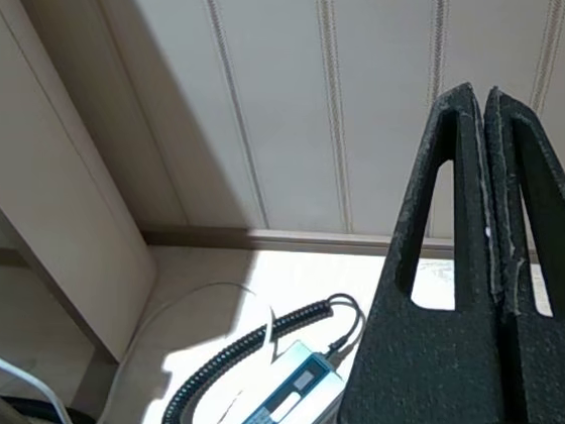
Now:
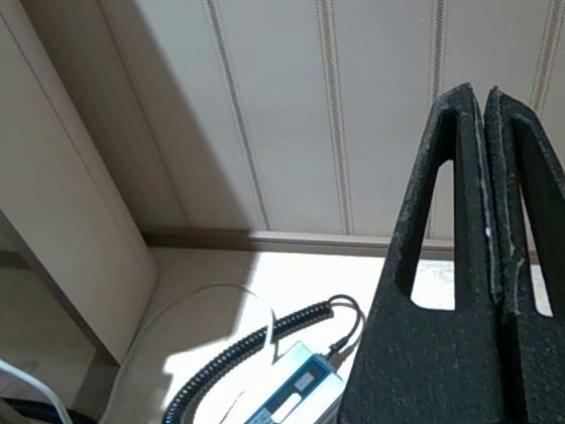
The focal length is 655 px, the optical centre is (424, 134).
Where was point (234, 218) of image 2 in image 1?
[233, 217]
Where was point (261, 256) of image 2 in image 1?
[261, 255]
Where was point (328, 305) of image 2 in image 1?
[327, 304]
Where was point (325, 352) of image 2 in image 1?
[324, 351]
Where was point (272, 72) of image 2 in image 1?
[272, 70]
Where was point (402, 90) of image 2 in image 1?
[402, 89]
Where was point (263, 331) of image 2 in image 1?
[262, 330]
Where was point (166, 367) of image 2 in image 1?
[166, 366]
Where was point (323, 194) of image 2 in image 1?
[323, 193]
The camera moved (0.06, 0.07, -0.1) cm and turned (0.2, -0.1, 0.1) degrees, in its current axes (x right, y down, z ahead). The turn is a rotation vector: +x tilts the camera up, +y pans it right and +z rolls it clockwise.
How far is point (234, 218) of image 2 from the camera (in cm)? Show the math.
Match in image 1: (233, 217)
Lens distortion: small
Corrected for the turn = (233, 217) rotated by (-0.2, 0.1, -0.1) degrees = (234, 220)
Parallax in y = 220 - 218 = 2 px, too small to triangulate
Depth ~ 77.5 cm
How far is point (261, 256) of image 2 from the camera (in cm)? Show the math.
Match in image 1: (261, 255)
Lens distortion: small
Corrected for the turn = (261, 255) rotated by (-0.2, 0.1, -0.1) degrees = (262, 258)
Parallax in y = 258 - 256 = 2 px, too small to triangulate
Depth ~ 79.6 cm
